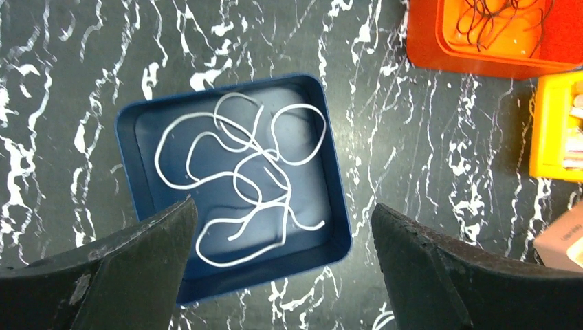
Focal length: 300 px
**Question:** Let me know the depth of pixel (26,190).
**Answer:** 28.6cm

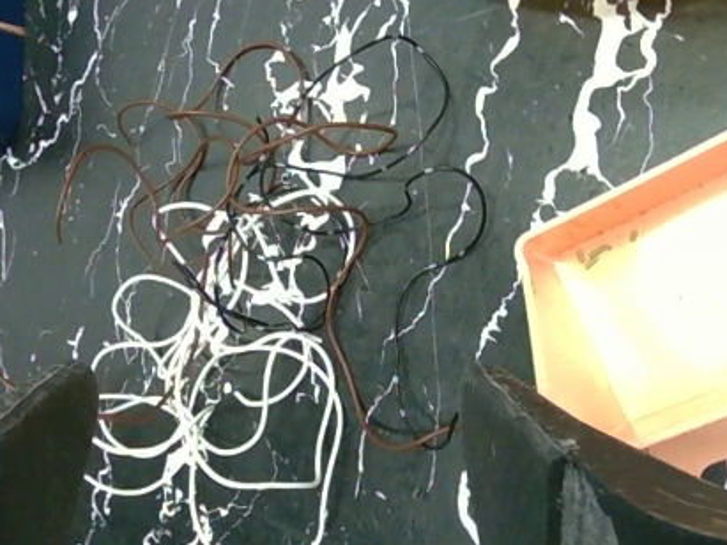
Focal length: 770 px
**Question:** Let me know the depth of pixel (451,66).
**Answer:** 28.6cm

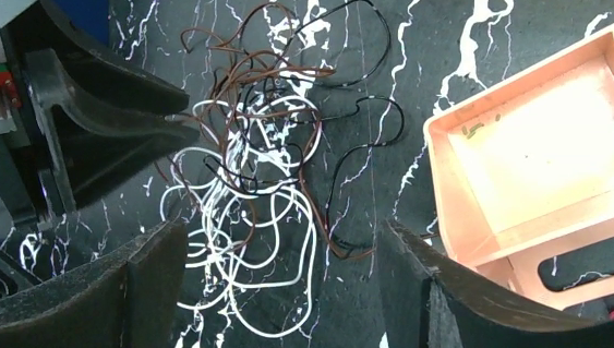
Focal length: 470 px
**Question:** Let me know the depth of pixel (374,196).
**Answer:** 27.5cm

